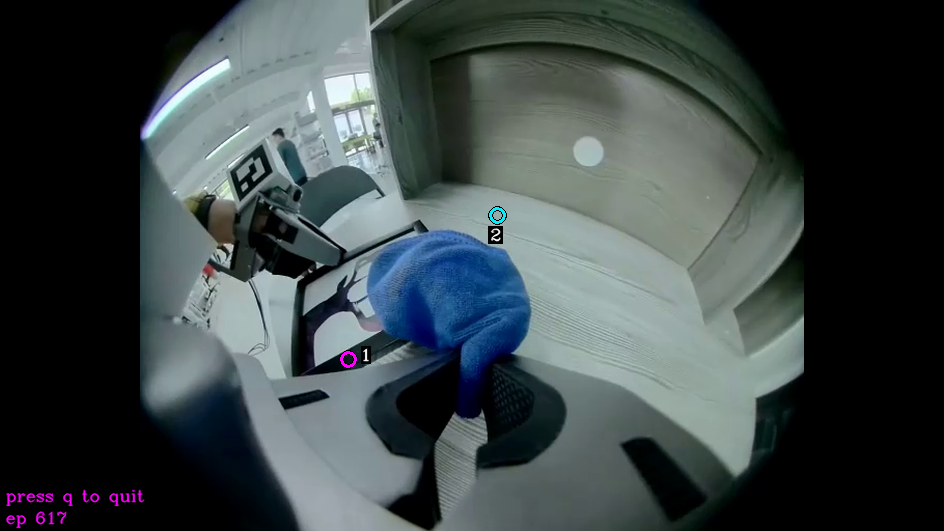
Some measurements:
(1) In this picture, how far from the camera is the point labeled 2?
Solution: The point labeled 2 sits about 25.4 centimeters away.
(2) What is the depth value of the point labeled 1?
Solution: Looks like 10.6 centimeters.
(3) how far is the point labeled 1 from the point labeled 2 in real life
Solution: My estimate is 27.3 centimeters.
